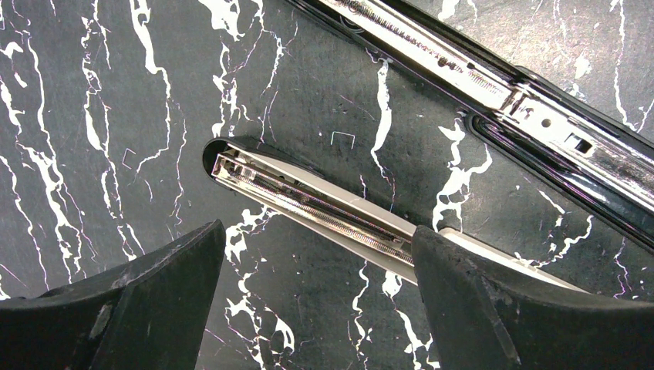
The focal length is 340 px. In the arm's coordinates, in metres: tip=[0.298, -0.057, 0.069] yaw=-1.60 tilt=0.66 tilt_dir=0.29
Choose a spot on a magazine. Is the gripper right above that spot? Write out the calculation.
Magazine: pixel (308, 204)
Spot straight below the gripper: (330, 206)
Error right in the picture ≈ -0.012 m
Error up in the picture ≈ 0.000 m
Picture right, in the arm's axes = (cos(yaw), sin(yaw)) = (cos(-1.60), sin(-1.60)) = (-0.029, -1.000)
Picture up, in the arm's axes = (-sin(yaw), cos(yaw)) = (1.000, -0.029)
Move = error right * picture right + error up * picture up = -0.012 * (-0.029, -1.000) + 0.000 * (1.000, -0.029) = (0.000, 0.012) m
Goal = tip + move = (0.298, -0.057) + (0.000, 0.012) = (0.298, -0.045) m
Distance to move = sqrt(0.000^2 + 0.012^2) = 0.012 m
Lined up (within 0.02 m)? 0.012 < 0.02, so yes
